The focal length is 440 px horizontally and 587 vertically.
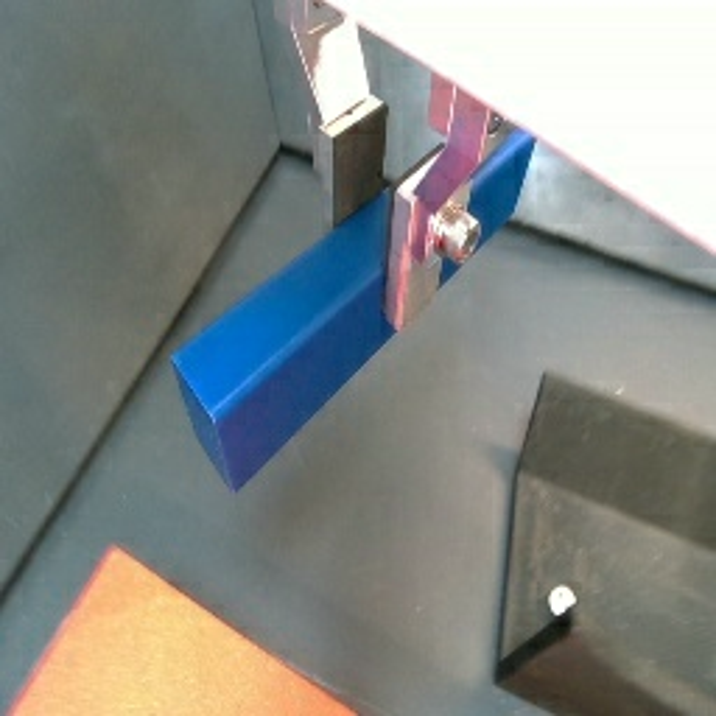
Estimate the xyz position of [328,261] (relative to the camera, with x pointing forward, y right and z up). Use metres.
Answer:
(0.147, -0.007, 0.025)

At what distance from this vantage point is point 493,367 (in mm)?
264

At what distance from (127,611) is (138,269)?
15.1 cm

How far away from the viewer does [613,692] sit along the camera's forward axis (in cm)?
14.3

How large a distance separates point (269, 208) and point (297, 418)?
0.682 feet

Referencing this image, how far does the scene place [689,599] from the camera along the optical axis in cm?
19.9

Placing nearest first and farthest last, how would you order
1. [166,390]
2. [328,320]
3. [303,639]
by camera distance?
[328,320]
[303,639]
[166,390]

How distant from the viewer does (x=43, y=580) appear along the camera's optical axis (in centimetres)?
19.7

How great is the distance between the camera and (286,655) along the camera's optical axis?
18.8 cm

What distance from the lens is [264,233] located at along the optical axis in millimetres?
309

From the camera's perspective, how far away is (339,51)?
132mm

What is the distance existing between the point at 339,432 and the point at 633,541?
0.150m

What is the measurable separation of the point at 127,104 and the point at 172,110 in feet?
0.093

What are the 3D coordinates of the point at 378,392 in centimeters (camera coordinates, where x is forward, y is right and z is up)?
(25.2, 1.7, -1.4)

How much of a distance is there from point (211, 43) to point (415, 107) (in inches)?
5.85

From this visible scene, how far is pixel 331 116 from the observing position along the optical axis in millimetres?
139

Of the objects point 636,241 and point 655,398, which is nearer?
point 655,398

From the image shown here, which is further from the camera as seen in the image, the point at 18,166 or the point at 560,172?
the point at 560,172

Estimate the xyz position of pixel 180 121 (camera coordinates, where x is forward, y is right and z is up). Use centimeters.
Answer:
(27.8, -10.8, 11.5)

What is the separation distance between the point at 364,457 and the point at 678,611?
0.500 feet

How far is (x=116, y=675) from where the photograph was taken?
0.453 feet

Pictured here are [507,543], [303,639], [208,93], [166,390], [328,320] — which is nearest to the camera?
[328,320]

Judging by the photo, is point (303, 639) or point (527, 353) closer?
point (303, 639)
